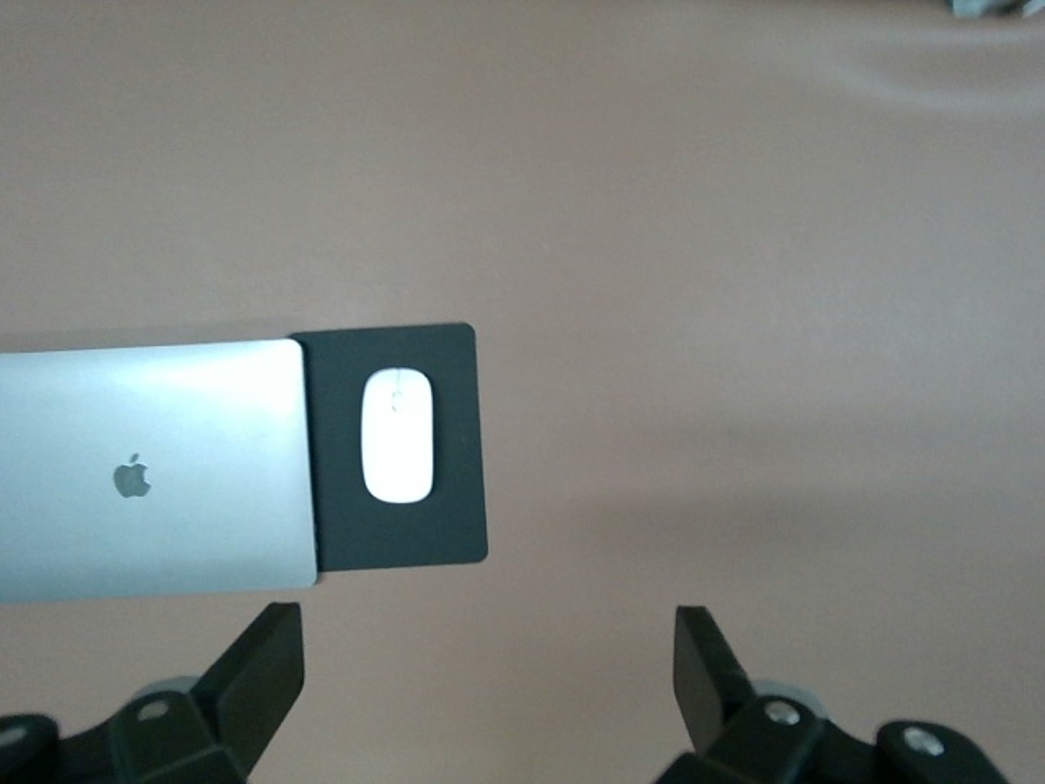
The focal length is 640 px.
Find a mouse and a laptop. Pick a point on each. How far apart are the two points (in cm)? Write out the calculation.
Mouse: pixel (397, 392), depth ≈ 53.4 cm
Laptop: pixel (154, 464), depth ≈ 53.3 cm
Difference in the image plane ≈ 21.6 cm
Depth difference = 53.4 - 53.3 = 0.1 cm
Straight-line distance = √(difference in the image plane² + depth difference²) = √(21.6² + 0.1²) = 21.6 cm
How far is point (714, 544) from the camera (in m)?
0.555
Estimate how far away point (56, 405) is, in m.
0.529
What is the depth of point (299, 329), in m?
0.540
